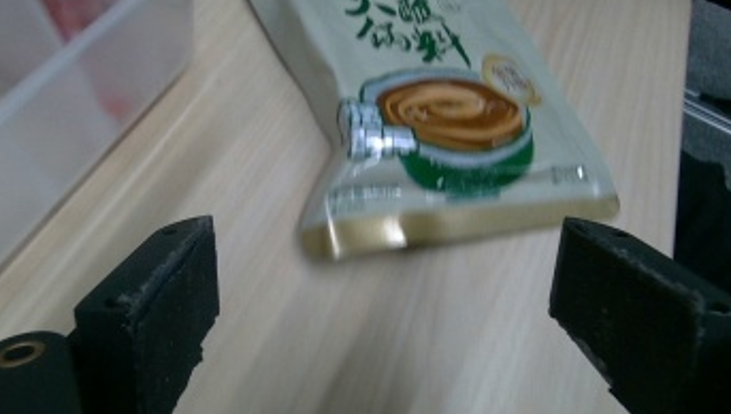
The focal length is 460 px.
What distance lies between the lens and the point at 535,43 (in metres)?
0.220

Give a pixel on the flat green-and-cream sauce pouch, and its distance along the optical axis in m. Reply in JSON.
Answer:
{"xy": [448, 97], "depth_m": 0.172}

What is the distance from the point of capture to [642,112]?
8.35 inches

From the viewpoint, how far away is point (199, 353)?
0.084 meters

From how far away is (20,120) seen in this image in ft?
0.331

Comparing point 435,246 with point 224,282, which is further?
point 435,246

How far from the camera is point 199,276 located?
0.272 feet

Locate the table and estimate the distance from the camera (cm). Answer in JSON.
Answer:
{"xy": [342, 365], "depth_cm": 13.5}

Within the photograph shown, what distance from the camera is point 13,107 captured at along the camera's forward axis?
0.097m

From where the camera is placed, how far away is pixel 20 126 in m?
0.102

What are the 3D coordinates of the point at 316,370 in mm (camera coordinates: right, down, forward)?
(-14, 47, 133)

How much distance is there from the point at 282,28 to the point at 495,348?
144mm

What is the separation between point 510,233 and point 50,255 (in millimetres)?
149

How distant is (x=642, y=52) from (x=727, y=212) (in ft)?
0.414

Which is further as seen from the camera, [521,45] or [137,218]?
[521,45]

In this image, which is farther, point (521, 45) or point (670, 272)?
point (521, 45)

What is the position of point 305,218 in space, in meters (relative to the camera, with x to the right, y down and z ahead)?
(-0.020, 0.004, 0.150)

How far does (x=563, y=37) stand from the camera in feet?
0.740

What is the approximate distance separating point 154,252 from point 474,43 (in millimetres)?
167
